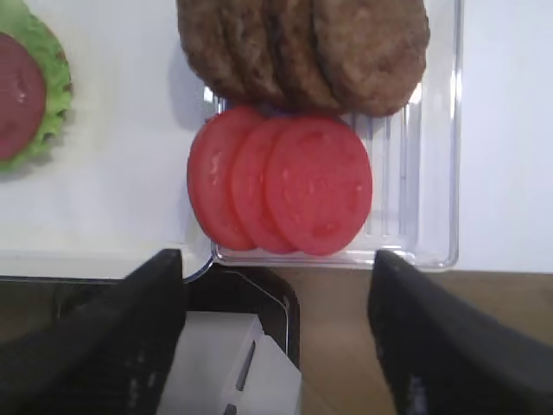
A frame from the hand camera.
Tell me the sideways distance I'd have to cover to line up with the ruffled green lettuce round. 0.157 m left
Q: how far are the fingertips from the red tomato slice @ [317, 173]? about 0.129 m
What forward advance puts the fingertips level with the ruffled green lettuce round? about 0.175 m
